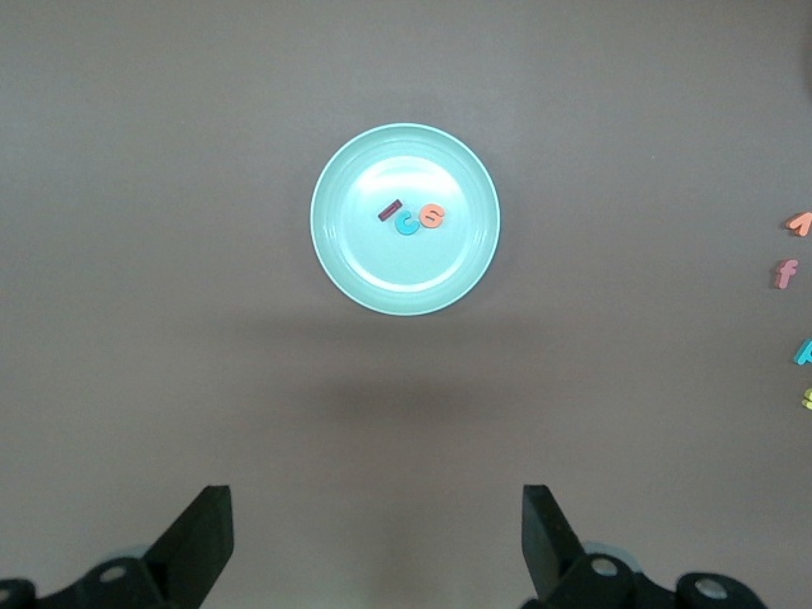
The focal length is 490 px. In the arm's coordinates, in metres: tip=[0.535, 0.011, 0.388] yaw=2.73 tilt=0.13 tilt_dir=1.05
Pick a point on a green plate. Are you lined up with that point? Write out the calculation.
Green plate: at (396, 273)
Going straight down, the gripper lands at: (405, 291)
Gap right in the picture ~ -0.010 m
Gap up in the picture ~ 0.020 m
Picture right, in the arm's axes = (cos(yaw), sin(yaw)) = (cos(2.73), sin(2.73)) = (-0.916, 0.400)
Picture up, in the arm's axes = (-sin(yaw), cos(yaw)) = (-0.400, -0.916)
Move = gap right * picture right + gap up * picture up = -0.010 * (-0.916, 0.400) + 0.020 * (-0.400, -0.916) = (0.001, -0.022) m
Target = tip + move = (0.535, 0.011) + (0.001, -0.022) = (0.536, -0.011) m
Distance to move = sqrt(0.001**2 + (-0.022)**2) = 0.022 m
Lined up (within 0.02 m)? 0.022 >= 0.02, so no
